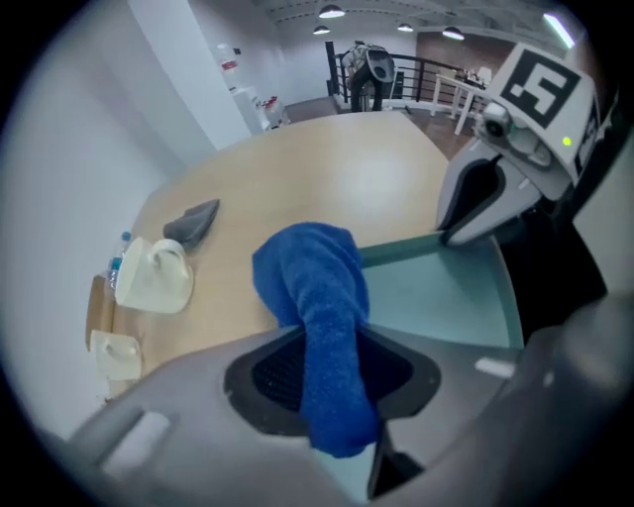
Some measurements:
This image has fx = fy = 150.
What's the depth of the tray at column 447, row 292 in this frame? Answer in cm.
12.0 cm.

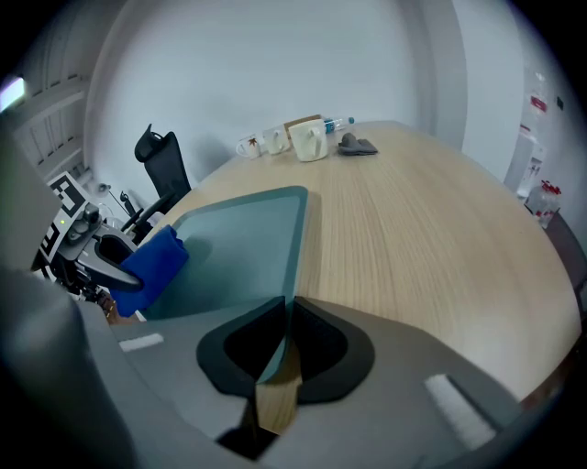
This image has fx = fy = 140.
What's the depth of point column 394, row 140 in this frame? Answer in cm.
29.4 cm.

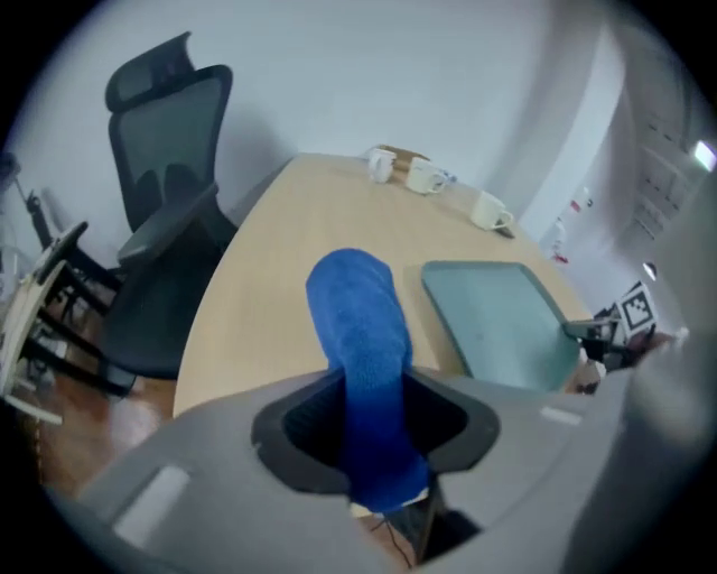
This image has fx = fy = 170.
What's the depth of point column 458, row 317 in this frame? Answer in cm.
19.1 cm.

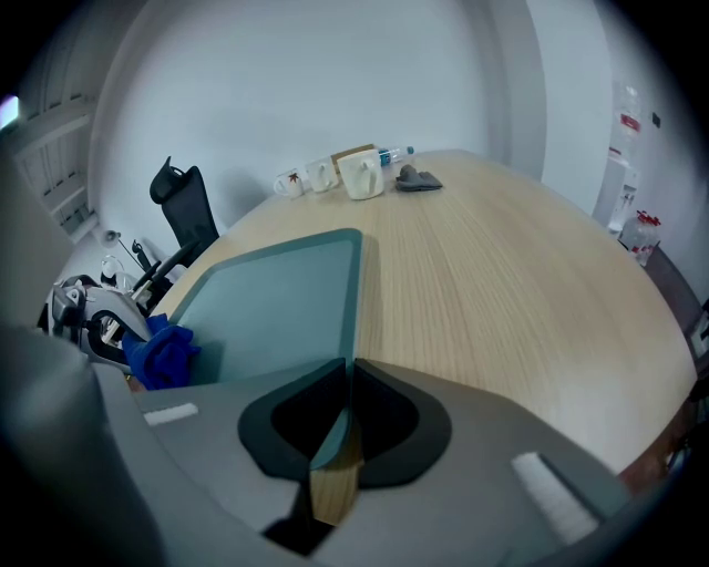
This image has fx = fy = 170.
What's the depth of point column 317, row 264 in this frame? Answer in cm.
19.2 cm.

